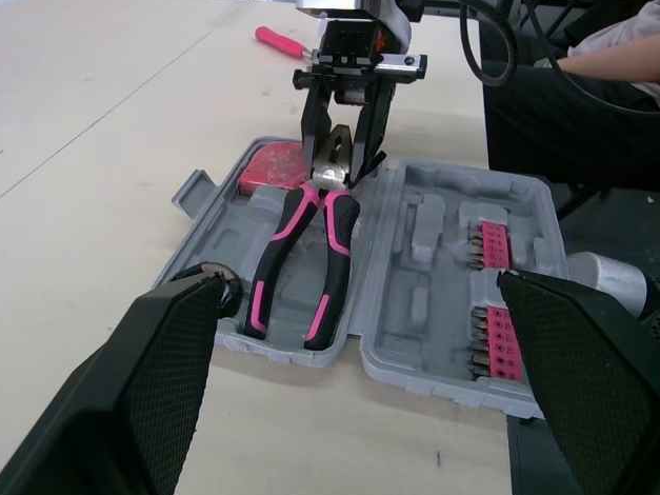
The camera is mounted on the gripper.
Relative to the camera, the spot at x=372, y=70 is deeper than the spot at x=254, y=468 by 6.2 cm.
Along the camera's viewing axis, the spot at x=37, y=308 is 27.0 cm out.
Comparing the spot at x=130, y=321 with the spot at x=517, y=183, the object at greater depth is the spot at x=517, y=183.
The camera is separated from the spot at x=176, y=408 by 7.3 cm.
